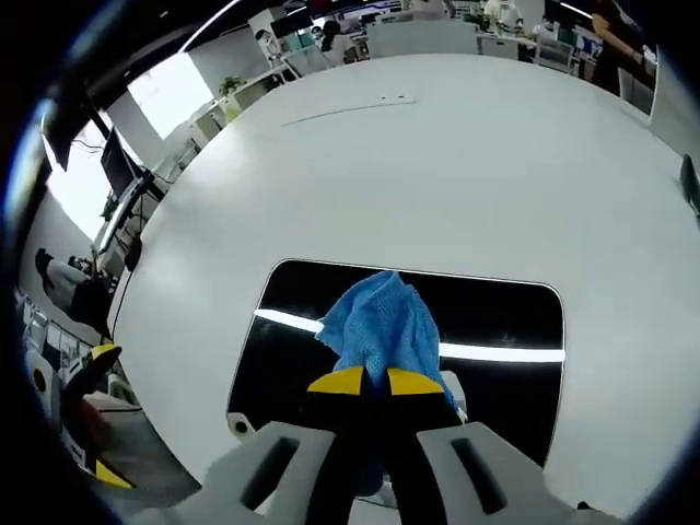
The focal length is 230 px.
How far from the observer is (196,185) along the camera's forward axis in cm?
42.7

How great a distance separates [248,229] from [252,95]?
4011 millimetres

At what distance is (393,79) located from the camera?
0.433m

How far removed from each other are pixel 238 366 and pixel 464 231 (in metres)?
0.218

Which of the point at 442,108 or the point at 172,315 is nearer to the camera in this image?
the point at 172,315

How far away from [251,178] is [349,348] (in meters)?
0.327

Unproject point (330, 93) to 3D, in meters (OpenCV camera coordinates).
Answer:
(-0.079, -0.451, 0.473)

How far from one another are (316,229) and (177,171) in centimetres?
487.8

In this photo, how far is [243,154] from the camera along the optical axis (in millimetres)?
403

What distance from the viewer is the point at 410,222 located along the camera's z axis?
0.190 metres

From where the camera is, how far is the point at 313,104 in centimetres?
45.4

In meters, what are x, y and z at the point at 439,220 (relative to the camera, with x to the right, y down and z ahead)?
(0.066, -0.039, 0.183)

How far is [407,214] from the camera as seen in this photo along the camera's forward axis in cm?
19.6

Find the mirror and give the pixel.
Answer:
(498, 317)

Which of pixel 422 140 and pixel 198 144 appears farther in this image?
pixel 198 144

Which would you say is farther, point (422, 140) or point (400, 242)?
point (422, 140)

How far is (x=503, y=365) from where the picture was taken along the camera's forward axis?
11.0 centimetres

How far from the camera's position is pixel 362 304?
12.0cm
